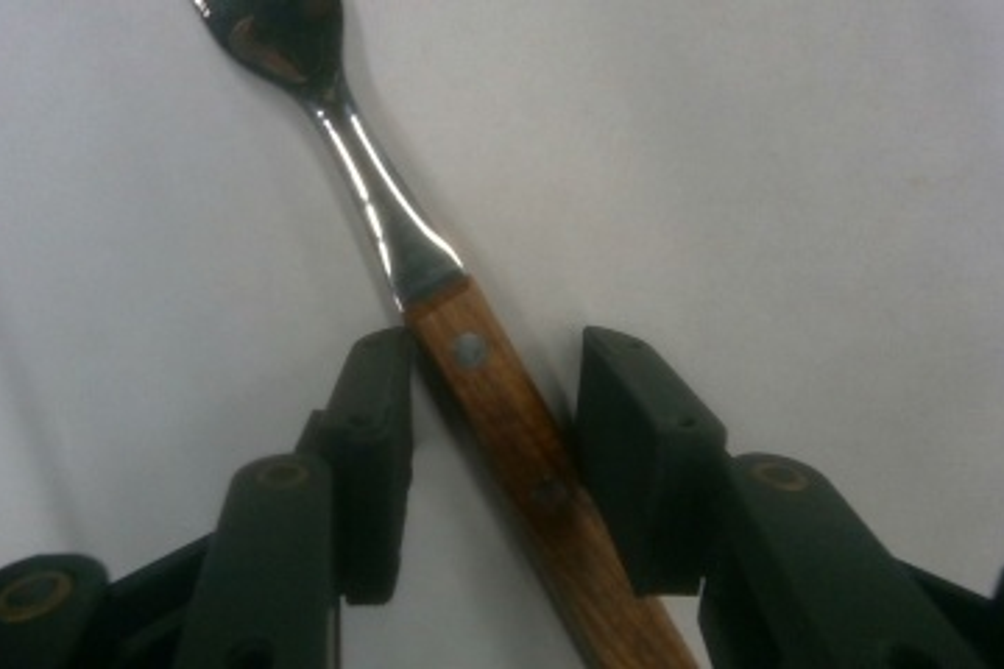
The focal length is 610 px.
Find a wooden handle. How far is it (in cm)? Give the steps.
Position in the image: (623, 631)
Opposite edges: (510, 509), (573, 474)
Apparent size = sqrt((573 - 510)^2 + (509 - 474)^2) = 72 px
True size ≈ 1.2 cm
Depth = focal length * true size / apparent size = 610 * 1.2 / 72 = 10.2 cm
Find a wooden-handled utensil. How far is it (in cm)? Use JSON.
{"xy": [280, 34], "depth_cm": 10.3}
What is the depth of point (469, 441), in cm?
11.1
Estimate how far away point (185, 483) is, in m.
0.11
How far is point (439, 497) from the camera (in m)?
0.11
